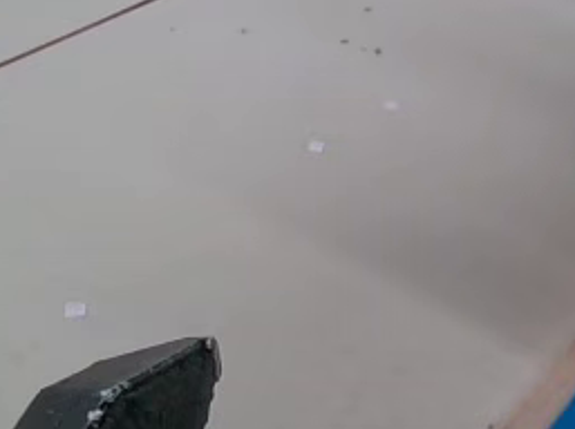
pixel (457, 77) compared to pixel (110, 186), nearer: pixel (110, 186)
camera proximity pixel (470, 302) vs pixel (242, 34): pixel (470, 302)
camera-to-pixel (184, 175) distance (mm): 252
